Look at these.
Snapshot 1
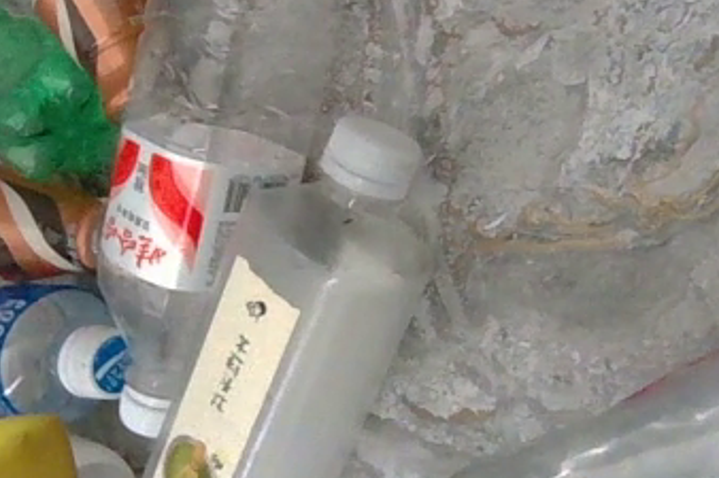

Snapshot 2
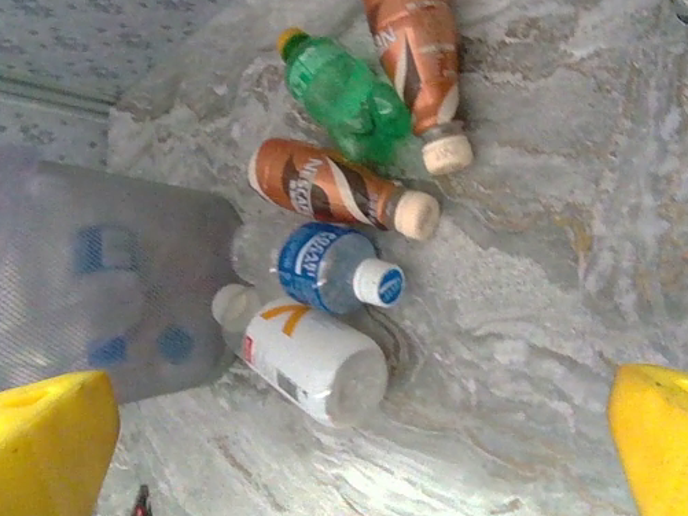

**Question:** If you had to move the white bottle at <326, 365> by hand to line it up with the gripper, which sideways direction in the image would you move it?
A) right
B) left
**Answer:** A

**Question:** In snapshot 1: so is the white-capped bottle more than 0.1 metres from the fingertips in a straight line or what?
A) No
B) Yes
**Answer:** B

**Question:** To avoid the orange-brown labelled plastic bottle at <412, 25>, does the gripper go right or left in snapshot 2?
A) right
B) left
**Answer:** B

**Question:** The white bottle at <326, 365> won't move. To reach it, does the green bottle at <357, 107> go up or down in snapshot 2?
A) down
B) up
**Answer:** A

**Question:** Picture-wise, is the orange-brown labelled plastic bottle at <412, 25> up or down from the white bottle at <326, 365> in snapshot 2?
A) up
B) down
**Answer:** A

